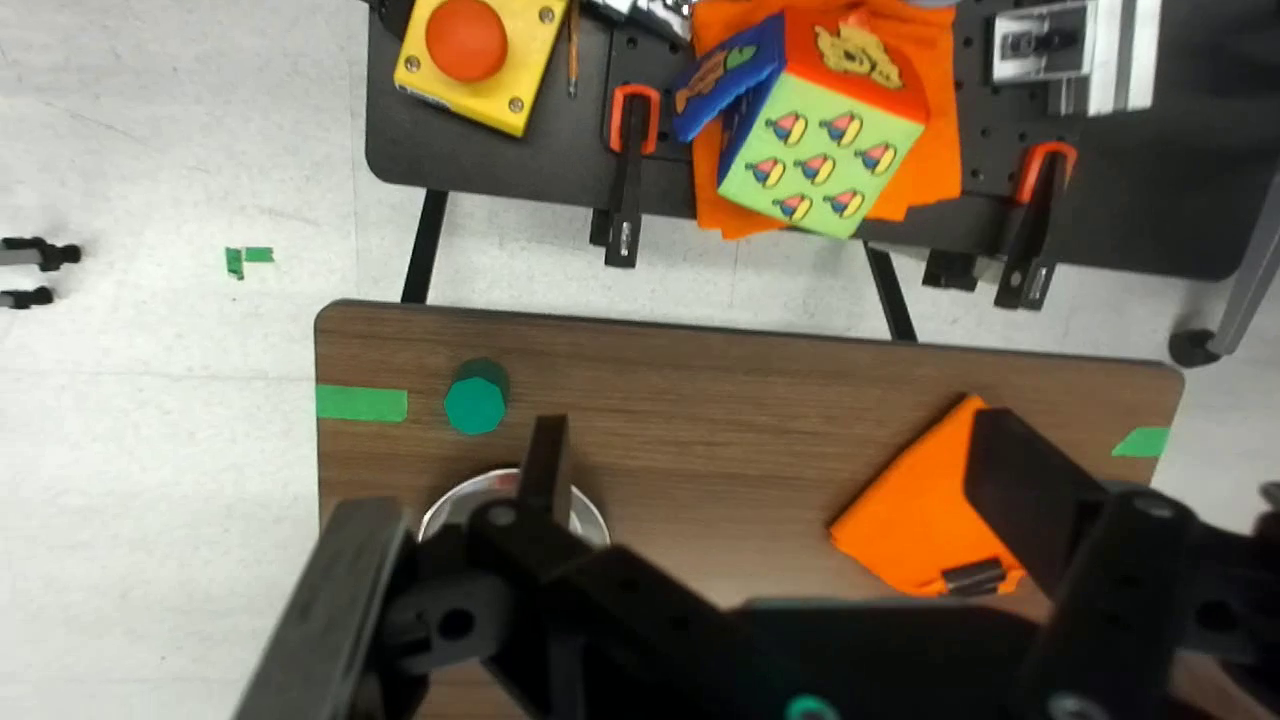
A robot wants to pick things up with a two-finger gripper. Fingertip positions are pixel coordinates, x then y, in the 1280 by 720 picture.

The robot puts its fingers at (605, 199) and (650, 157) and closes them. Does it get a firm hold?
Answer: No

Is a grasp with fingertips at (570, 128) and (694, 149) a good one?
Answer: No

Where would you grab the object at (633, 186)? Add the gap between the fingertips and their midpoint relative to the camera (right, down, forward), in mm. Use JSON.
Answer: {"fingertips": [[597, 171], [655, 178]], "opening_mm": 36, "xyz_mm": [-9, -116, 455]}

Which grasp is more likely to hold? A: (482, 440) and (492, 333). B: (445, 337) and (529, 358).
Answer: A

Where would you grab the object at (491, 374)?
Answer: [[438, 373], [522, 401]]

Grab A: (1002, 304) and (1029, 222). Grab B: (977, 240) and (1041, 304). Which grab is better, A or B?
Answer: B

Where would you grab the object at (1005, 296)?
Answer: [[1003, 152], [1071, 190]]

